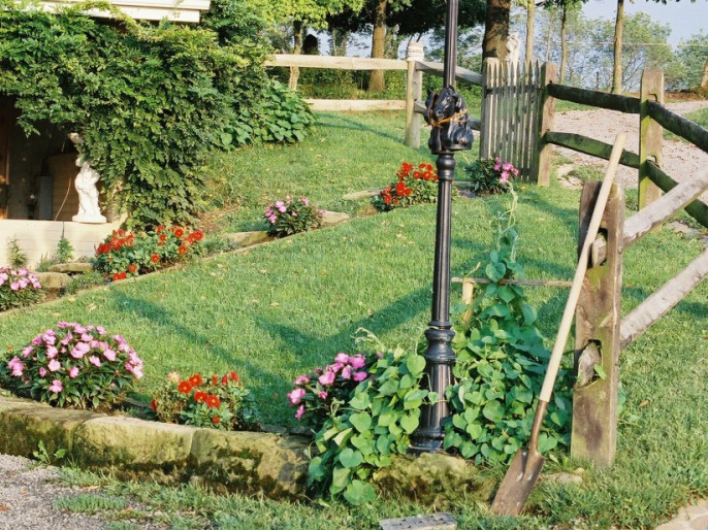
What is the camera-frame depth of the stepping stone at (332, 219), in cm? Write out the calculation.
Edges: (320, 219), (349, 216)
True span parallel to the image plane ≈ 36.5 cm
Apparent span = √((349 - 320)² + (219 - 216)²) = 29 px
Focal length ≈ 940 px
Depth = focal length × true span / apparent span = 940 × 36.5 / 29 = 1183.1 cm
